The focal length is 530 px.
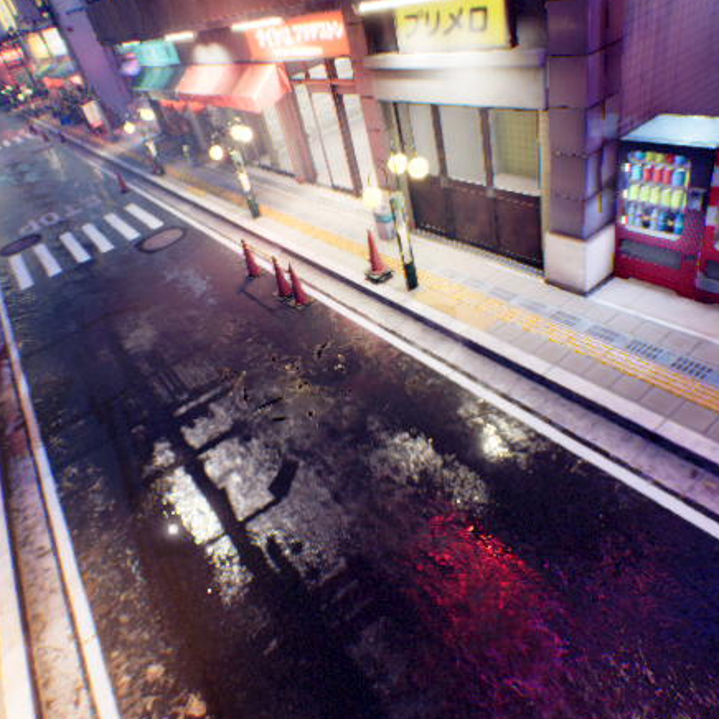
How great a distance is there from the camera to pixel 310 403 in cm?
755

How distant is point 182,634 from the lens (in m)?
5.37

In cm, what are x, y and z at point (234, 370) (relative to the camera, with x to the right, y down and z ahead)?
(-204, 15, 854)

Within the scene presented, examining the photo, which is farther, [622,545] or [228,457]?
[228,457]

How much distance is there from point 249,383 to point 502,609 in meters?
4.78

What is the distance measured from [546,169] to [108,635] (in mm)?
7637

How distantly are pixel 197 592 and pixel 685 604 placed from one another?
4.53 m

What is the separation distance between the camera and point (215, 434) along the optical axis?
7470mm

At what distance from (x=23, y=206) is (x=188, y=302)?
14420mm

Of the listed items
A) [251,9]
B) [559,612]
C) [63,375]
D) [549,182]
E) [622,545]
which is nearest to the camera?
[559,612]

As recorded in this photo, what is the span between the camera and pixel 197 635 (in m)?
5.32

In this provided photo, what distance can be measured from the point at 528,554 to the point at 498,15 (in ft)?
20.3

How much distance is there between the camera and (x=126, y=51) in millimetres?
20700

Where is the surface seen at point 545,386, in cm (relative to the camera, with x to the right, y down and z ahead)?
(231, 31, 678)

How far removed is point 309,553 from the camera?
5748 mm

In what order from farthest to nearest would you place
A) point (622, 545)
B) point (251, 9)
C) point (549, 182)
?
point (251, 9) → point (549, 182) → point (622, 545)

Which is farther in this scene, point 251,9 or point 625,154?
point 251,9

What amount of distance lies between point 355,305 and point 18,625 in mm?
6244

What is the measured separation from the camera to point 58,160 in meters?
25.9

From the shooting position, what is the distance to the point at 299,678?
15.9ft

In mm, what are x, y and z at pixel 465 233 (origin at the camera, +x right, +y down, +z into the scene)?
(1877, -2278, 9332)

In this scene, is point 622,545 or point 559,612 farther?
point 622,545

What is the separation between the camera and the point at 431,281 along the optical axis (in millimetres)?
8915
